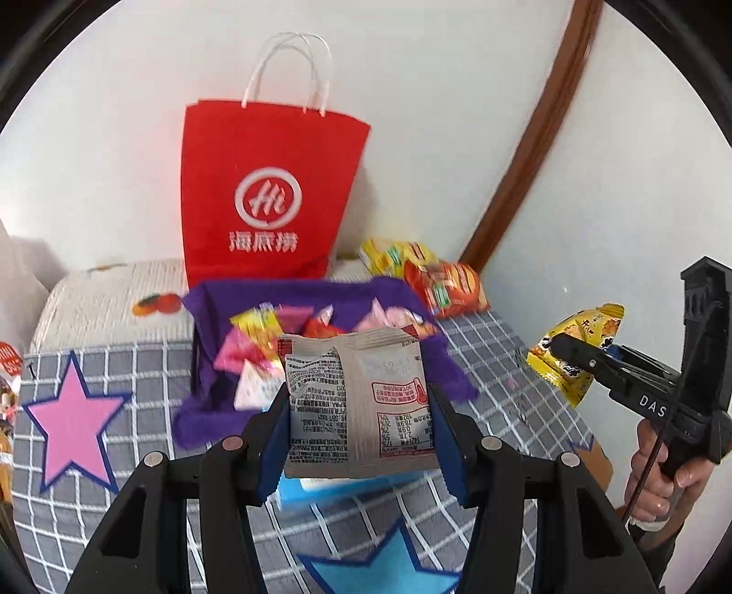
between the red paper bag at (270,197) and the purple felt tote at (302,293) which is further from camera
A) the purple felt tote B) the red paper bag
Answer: A)
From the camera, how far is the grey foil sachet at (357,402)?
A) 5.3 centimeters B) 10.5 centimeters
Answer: B)
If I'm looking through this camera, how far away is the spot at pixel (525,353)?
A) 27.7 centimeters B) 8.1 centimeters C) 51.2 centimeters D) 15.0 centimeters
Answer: C)
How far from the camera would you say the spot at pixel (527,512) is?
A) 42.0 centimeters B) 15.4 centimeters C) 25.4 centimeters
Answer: C)
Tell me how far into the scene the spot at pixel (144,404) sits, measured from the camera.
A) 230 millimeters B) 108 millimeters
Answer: A)
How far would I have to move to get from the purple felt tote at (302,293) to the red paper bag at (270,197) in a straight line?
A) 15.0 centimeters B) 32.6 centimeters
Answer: A)
